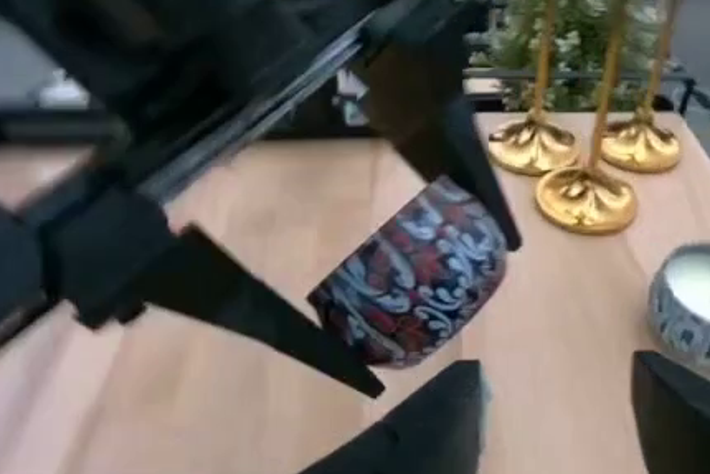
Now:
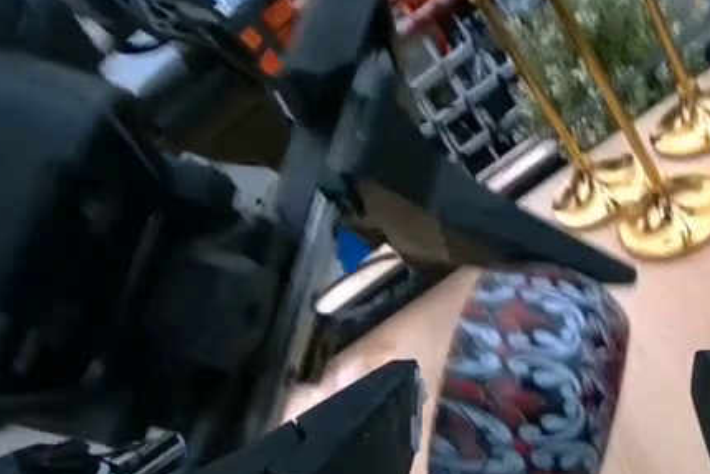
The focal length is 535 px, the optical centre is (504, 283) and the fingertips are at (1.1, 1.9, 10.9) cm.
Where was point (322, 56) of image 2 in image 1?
out of view
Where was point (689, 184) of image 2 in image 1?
[610, 184]
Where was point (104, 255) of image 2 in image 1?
out of view
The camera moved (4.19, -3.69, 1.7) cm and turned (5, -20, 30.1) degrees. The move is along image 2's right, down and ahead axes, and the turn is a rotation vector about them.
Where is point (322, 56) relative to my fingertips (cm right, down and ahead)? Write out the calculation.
Match in image 1: out of view, so can't triangulate
Depth by eye ≈ 12.2 cm
Right of the camera = (x − centre x) × depth / focal length = (322 − 504) × 12.2 / 535 = -4.2 cm
Down from the camera = (y − centre y) × depth / focal length = (56 − 283) × 12.2 / 535 = -5.2 cm
Offset = (right, down, depth) − fingertips = (-4.2, -5.2, 12.2) − (1.1, 1.9, 10.9) = (-5.3, -7.1, 1.3) cm
Would closing now pinch that exact spot? no
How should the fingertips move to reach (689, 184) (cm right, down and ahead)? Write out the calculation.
Match in image 1: (610, 184)
Lens distortion: small
With the camera's turn undone = (610, 184) rotated by (-5, 20, -30.1) degrees = (751, 126)
Shift in x = 751 − 689 = 62 px
Pixels from centre = 751 − 504 = 247 px
Depth = (focal length × move right − pixels from centre × move ahead) / shift = (535 × 4.19 − 247 × 1.7) / 62 = (2241.65 − 419.9) / 62 = 1821.75 / 62 = 29.4 cm
Right of the camera = (x − centre x) × depth / focal length = (689 − 504) × 29.4 / 535 = 10.2 cm
Down from the camera = (y − centre y) × depth / focal length = (184 − 283) × 29.4 / 535 = -5.4 cm
Offset = (right, down, depth) − fingertips = (10.2, -5.4, 29.4) − (1.1, 1.9, 10.9) = (9.1, -7.3, 18.5) cm
Would closing now pinch that exact spot? no
